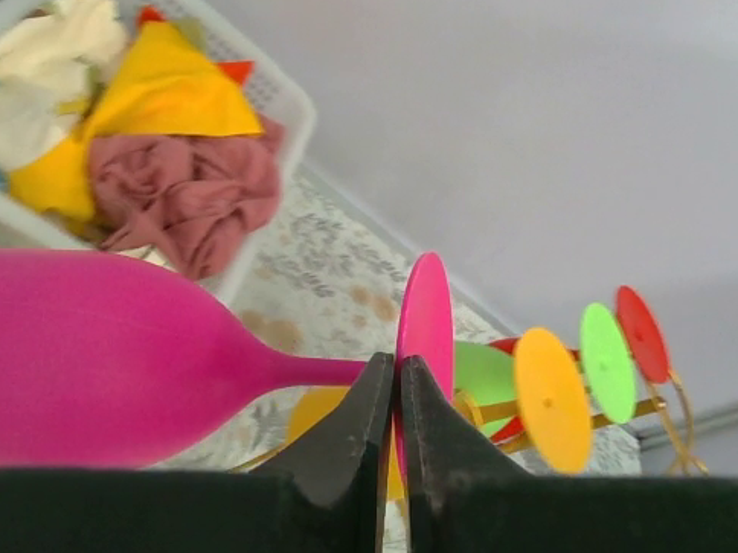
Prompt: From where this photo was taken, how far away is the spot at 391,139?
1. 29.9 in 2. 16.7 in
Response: 1. 29.9 in

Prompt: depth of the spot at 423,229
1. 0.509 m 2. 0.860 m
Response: 2. 0.860 m

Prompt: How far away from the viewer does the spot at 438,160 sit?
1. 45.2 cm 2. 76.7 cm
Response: 2. 76.7 cm

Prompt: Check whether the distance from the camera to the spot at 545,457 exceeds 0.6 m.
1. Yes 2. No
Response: 2. No

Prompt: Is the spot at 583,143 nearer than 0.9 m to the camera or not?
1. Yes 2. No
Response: 1. Yes

